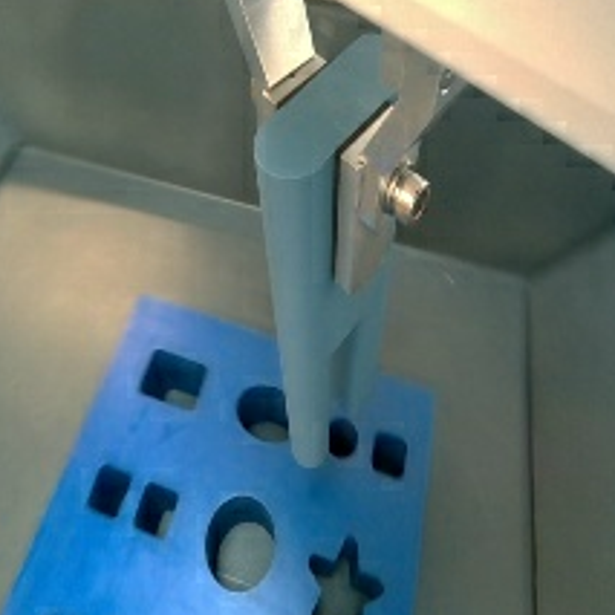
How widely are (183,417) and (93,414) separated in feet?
0.20

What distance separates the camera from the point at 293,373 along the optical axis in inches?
6.99

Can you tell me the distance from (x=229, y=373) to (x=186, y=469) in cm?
5.8

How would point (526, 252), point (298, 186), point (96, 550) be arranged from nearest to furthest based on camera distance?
1. point (298, 186)
2. point (96, 550)
3. point (526, 252)

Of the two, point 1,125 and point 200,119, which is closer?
point 200,119

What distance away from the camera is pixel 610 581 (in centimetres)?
27.4

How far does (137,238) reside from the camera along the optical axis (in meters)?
0.43

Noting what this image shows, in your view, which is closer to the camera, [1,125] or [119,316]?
[119,316]

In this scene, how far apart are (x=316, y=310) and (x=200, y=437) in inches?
6.91

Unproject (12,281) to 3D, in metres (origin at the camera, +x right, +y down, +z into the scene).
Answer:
(-0.268, -0.018, 0.405)

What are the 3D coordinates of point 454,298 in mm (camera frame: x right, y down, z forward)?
(135, -6, 415)

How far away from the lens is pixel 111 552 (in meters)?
0.27

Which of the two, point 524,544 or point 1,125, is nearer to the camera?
point 524,544

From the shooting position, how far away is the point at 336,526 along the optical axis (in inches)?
10.91

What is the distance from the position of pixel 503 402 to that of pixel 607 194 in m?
0.15

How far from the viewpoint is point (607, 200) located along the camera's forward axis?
363mm

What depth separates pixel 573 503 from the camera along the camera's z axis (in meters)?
0.31

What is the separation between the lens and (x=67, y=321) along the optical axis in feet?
1.28

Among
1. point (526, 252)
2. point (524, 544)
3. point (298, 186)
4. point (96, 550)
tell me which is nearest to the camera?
point (298, 186)

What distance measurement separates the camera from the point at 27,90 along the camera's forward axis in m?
0.43

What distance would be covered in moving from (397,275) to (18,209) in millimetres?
373

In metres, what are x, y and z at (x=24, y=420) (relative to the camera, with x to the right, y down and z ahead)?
(-0.224, 0.067, 0.350)

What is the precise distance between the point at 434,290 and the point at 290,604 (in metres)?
0.25
